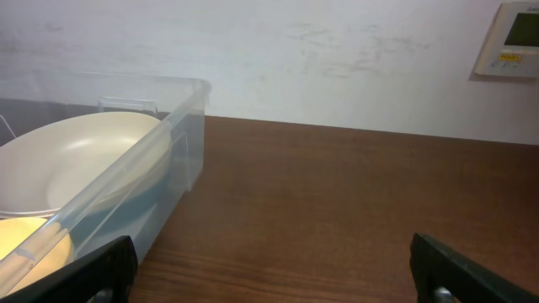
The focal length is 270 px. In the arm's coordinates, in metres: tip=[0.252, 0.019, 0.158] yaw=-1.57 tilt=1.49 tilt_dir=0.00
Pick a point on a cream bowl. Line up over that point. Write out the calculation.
Cream bowl: pixel (72, 164)
Going straight down, the gripper lands: below the image
Gap right in the image: about -0.266 m
Gap up in the image: about 0.251 m
Image right, in the arm's axes = (cos(yaw), sin(yaw)) = (cos(-1.57), sin(-1.57)) = (0.001, -1.000)
Image up, in the arm's axes = (-sin(yaw), cos(yaw)) = (1.000, 0.001)
Move = gap right * image right + gap up * image up = -0.266 * (0.001, -1.000) + 0.251 * (1.000, 0.001) = (0.251, 0.266) m
New position = tip + move = (0.252, 0.019) + (0.251, 0.266) = (0.503, 0.285) m
Length of the move = sqrt(0.251^2 + 0.266^2) = 0.366 m
Already lined up (within 0.02 m)? 0.366 >= 0.02, so no
